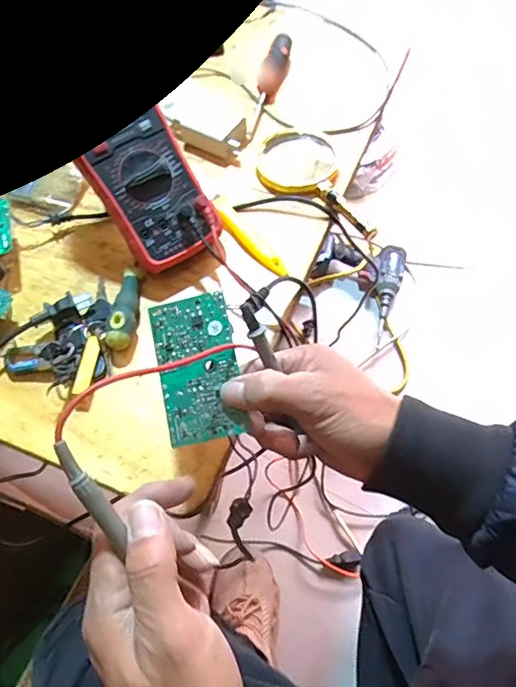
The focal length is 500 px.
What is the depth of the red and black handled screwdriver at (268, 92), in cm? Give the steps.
Edge pixels: (292, 41), (247, 129)
Real span across the view ≈ 11.7 cm
Span in pixels = √((292 − 247)² + (129 − 41)²) = 99 px
Depth = focal length × real span ÷ span in pixels = 500 × 11.7 ÷ 99 = 59.1 cm
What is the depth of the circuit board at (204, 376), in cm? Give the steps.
Edge pixels: (186, 298), (211, 440)
Real span across the view ≈ 9.8 cm
Span in pixels = √((211 − 186)² + (440 − 298)²) = 144 px
Depth = focal length × real span ÷ span in pixels = 500 × 9.8 ÷ 144 = 34.0 cm
